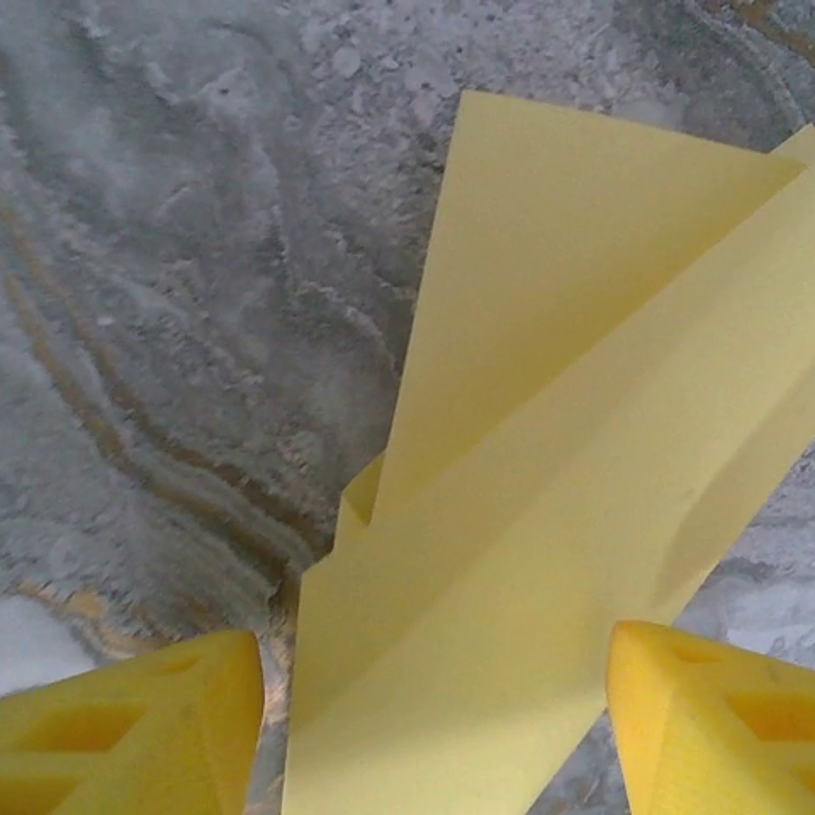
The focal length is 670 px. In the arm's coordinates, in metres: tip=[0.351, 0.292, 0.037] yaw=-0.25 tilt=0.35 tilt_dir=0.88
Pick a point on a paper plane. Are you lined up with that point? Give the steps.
Paper plane: at (564, 442)
Where the gripper would land: (429, 633)
Gap right in the picture: about 0.021 m
Gap up in the picture: about 0.029 m
Picture right, in the arm's axes = (cos(yaw), sin(yaw)) = (cos(-0.25), sin(-0.25)) = (0.969, -0.247)
Picture up, in the arm's axes = (-sin(yaw), cos(yaw)) = (0.247, 0.969)
Move = gap right * picture right + gap up * picture up = 0.021 * (0.969, -0.247) + 0.029 * (0.247, 0.969) = (0.028, 0.023) m
Target = tip + move = (0.351, 0.292) + (0.028, 0.023) = (0.379, 0.315) m
Length of the move = sqrt(0.028^2 + 0.023^2) = 0.036 m
Lined up (within 0.02 m)? 0.036 >= 0.02, so no
